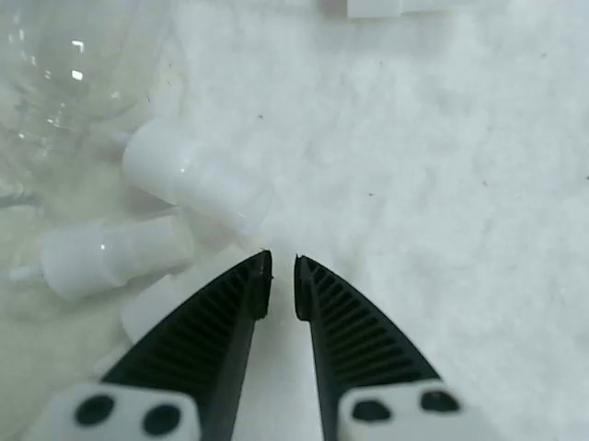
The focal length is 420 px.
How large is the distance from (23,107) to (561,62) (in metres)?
0.191

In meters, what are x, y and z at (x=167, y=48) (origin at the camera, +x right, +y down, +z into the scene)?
(-0.044, -0.060, 0.152)

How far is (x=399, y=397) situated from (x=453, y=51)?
119mm

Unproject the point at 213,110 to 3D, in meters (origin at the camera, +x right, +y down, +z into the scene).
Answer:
(-0.027, -0.037, 0.150)

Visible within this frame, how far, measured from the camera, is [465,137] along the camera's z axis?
0.143m

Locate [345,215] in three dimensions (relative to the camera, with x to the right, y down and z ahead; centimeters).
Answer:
(1.9, 0.0, 14.4)

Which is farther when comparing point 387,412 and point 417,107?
point 417,107

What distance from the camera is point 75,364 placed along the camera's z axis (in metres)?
0.151

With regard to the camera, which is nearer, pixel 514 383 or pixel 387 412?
pixel 387 412

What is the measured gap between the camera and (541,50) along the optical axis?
14.3cm

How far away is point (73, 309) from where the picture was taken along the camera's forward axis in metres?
0.151

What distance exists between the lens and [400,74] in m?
0.146

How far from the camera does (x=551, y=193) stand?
14.0cm

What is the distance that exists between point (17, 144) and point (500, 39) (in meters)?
0.175

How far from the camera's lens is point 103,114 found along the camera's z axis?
15.2cm

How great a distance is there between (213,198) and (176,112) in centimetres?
3.6

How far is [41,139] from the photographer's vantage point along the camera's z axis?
0.153 metres

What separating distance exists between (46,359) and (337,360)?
117 mm

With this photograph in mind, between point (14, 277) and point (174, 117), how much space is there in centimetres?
8.1

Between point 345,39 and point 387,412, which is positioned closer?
point 387,412

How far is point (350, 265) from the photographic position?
0.143 m
